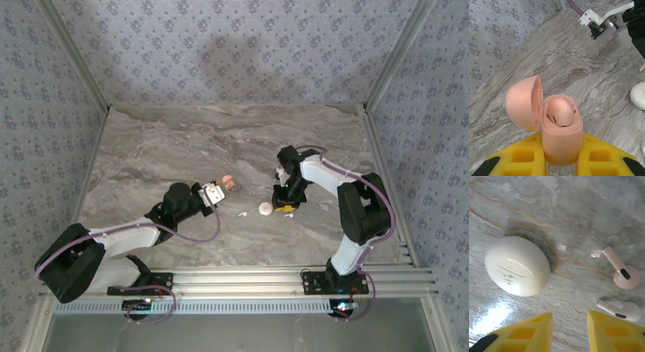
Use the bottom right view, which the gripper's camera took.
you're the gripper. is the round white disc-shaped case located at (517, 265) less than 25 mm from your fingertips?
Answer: no
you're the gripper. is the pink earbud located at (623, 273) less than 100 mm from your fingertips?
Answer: yes
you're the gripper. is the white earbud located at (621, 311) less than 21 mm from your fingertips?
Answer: no
